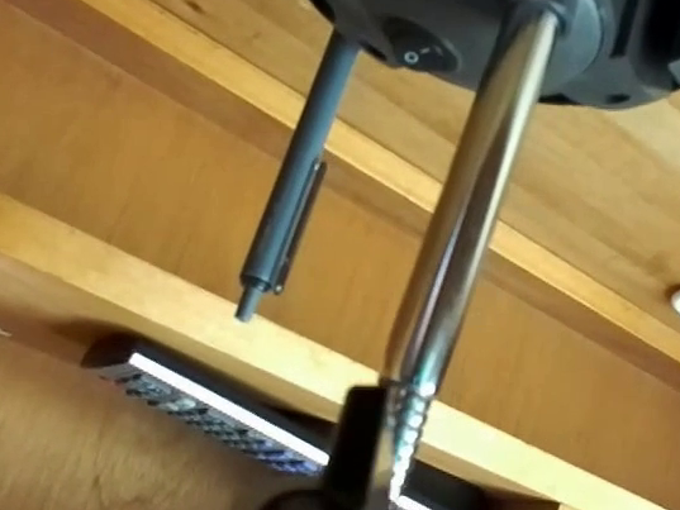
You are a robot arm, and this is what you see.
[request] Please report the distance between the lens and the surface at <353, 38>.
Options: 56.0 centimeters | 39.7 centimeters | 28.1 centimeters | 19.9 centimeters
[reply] 28.1 centimeters
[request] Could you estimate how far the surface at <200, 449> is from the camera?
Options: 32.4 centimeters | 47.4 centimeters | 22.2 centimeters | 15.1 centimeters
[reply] 47.4 centimeters
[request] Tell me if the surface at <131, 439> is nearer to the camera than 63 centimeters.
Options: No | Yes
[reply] Yes
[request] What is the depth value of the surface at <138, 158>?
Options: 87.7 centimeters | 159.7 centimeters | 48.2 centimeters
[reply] 48.2 centimeters
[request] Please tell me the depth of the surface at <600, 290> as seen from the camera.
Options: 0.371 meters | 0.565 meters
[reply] 0.565 meters
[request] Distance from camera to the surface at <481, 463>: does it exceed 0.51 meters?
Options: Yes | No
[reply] No
